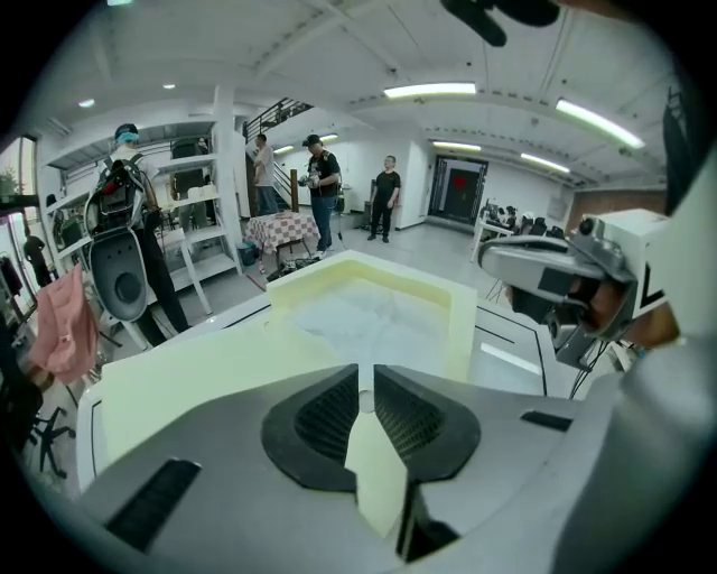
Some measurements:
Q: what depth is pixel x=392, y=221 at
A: ~439 centimetres
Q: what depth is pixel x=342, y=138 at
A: ~380 centimetres
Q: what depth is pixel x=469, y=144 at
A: ~287 centimetres
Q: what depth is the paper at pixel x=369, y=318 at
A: ~31 centimetres
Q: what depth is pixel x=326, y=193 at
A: ~209 centimetres
